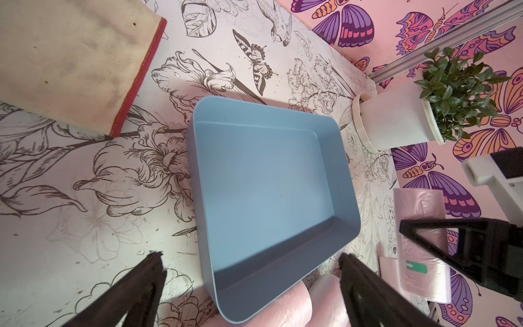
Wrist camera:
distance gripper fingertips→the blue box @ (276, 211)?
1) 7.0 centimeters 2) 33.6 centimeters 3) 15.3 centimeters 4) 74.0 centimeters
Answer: 3
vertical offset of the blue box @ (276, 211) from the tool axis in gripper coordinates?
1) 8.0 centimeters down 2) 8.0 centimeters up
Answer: 1
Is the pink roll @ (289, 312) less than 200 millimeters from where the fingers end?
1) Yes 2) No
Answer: 1
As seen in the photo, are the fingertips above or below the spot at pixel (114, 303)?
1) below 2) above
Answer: 2
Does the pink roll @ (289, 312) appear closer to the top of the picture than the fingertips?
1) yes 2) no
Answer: 2
